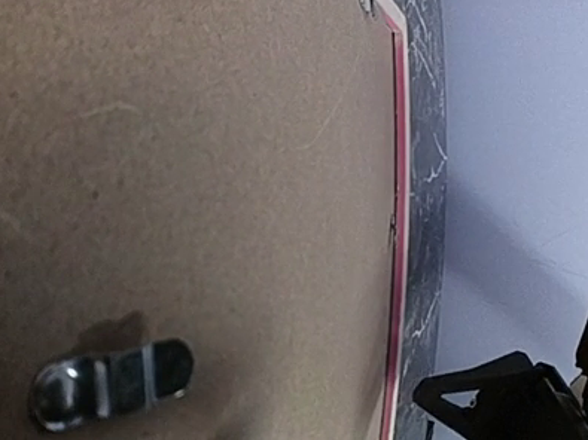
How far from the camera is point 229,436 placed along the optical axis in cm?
12.0

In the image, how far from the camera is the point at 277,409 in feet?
0.49

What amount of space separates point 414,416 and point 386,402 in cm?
26.5

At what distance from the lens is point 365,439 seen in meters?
0.28

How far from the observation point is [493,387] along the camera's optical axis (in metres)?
0.28

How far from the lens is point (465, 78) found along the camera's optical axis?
2.351ft

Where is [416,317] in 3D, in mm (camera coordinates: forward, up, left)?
(497, -96, -123)

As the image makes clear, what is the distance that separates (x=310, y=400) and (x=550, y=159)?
2.076ft

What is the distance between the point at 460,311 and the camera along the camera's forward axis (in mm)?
729

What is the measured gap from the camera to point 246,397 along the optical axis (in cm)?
12.9

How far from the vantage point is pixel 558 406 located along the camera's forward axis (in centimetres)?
25.5

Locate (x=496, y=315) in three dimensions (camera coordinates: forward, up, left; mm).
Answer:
(709, -137, -302)

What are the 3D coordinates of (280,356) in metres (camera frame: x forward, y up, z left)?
(0.151, -0.041, 0.004)

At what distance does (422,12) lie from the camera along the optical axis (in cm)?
49.3

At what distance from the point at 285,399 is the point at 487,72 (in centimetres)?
68.0

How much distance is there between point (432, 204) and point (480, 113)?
0.24 metres

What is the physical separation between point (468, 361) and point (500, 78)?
0.42m
